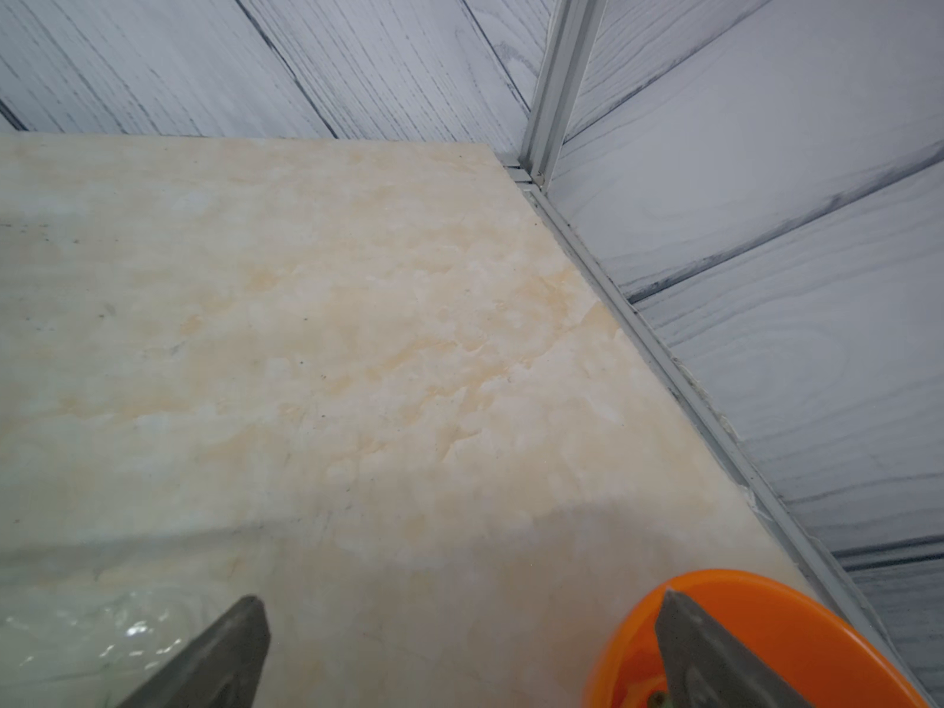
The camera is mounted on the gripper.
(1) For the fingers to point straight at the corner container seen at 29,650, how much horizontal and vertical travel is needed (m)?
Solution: 0.131 m left / 0.034 m down.
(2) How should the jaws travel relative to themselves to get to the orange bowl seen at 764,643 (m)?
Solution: 0.095 m right / 0.042 m down / 0.015 m forward.
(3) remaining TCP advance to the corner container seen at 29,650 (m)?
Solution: Around 0.007 m.
